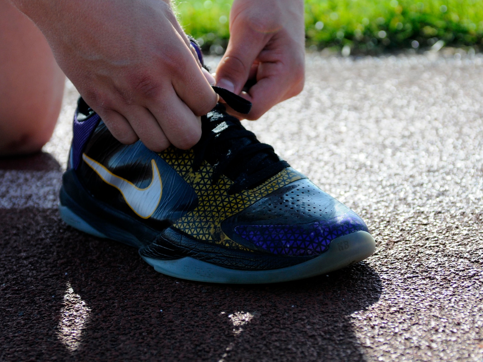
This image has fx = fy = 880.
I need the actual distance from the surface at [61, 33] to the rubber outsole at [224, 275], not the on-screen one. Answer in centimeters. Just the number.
23.7
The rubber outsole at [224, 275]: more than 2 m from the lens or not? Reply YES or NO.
NO
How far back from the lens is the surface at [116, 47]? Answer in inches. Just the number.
27.0
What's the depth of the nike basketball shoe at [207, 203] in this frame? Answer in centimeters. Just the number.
76.2
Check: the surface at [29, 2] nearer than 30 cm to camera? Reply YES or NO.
NO
